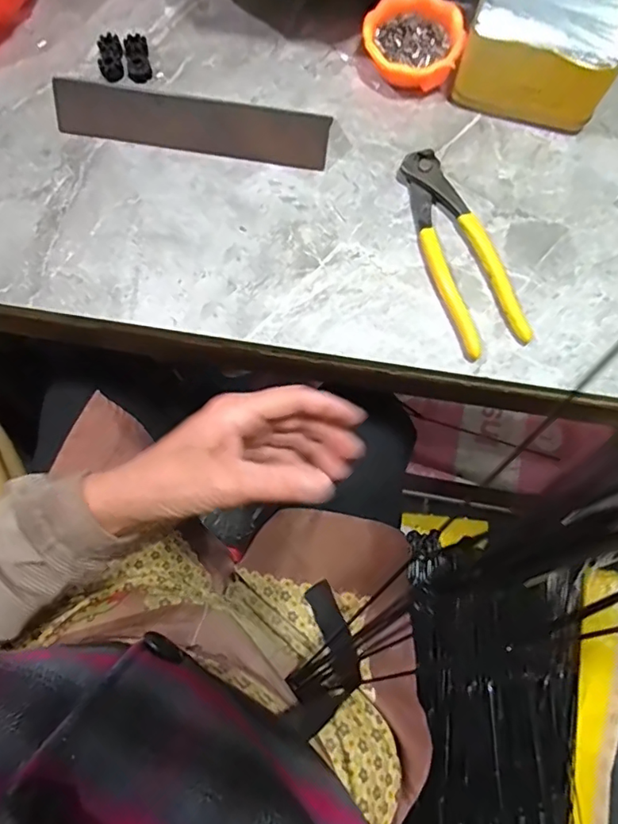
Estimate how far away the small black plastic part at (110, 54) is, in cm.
43.5
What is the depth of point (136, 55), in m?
0.429
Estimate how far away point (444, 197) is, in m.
0.387
